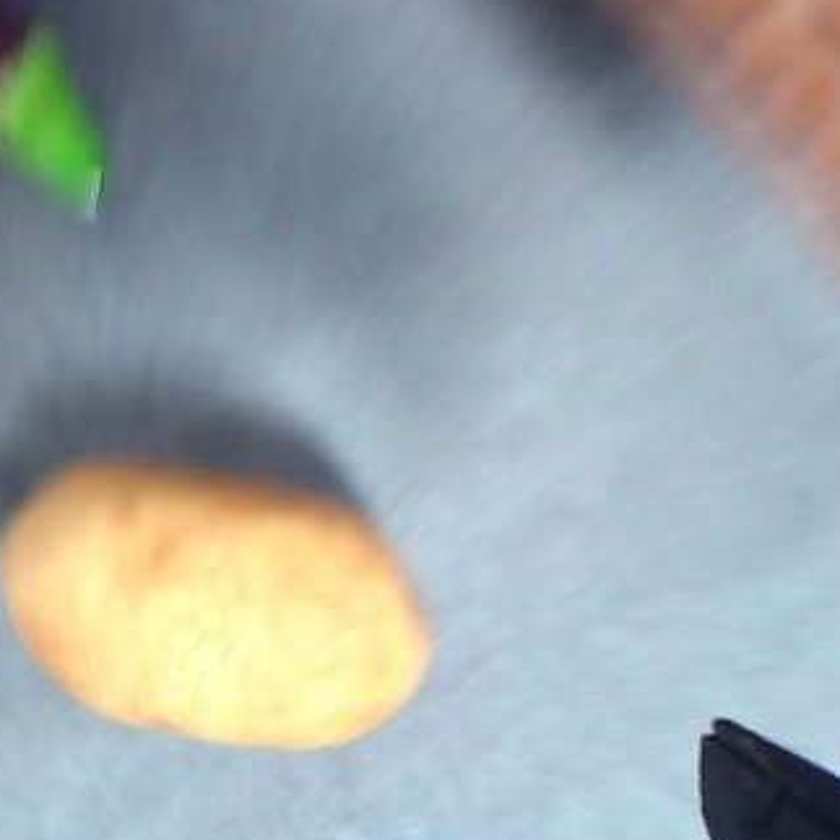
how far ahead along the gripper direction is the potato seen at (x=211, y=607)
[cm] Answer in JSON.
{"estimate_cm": 9.5}
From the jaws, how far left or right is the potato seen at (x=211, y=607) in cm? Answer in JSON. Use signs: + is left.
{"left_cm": 2.0}
